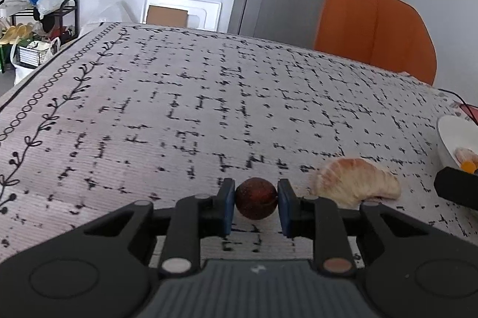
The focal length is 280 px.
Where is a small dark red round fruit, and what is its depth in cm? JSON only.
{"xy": [255, 197], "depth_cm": 13.2}
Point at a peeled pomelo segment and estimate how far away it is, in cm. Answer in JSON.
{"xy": [356, 183], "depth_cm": 19.5}
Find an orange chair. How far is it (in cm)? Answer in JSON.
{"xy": [375, 29], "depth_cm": 74.2}
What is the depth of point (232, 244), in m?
0.148
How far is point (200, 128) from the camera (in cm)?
21.8
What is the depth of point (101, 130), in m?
0.186
